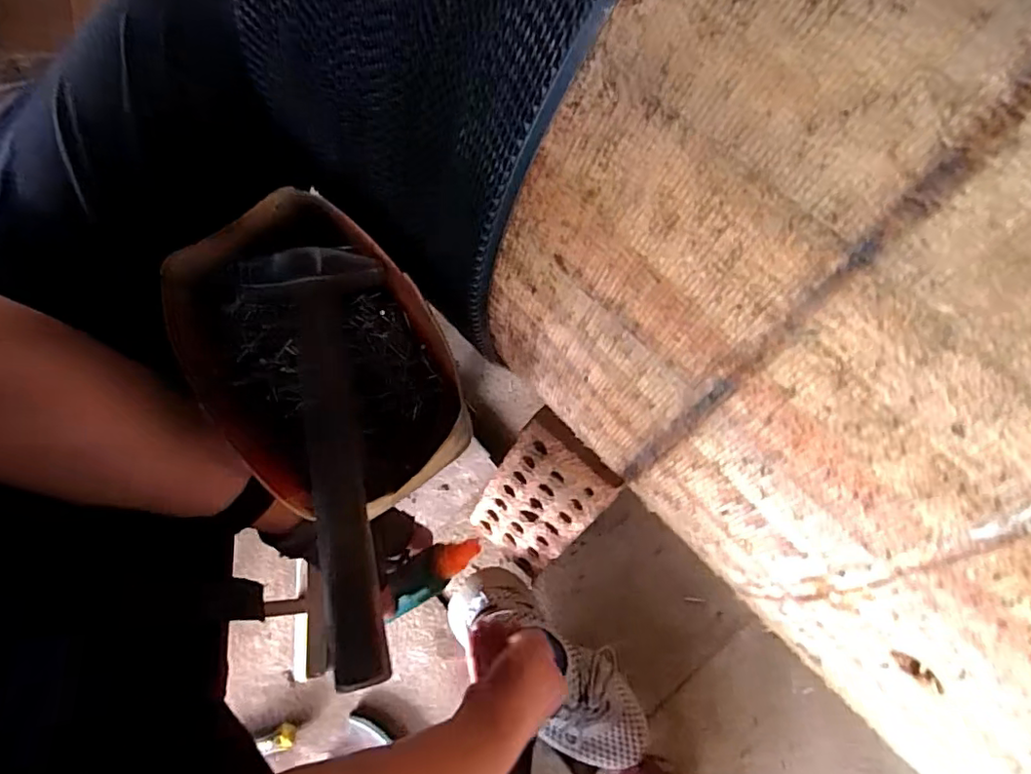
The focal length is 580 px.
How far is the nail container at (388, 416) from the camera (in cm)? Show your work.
Endpoints: (224, 227), (411, 493)
Physical size: about 20.4 cm
Size in pixels = sqrt((411 - 224)^2 + (493 - 227)^2) = 325 px
Distance = focal length * physical size / size in pixels = 580 * 20.4 / 325 = 36.4 cm
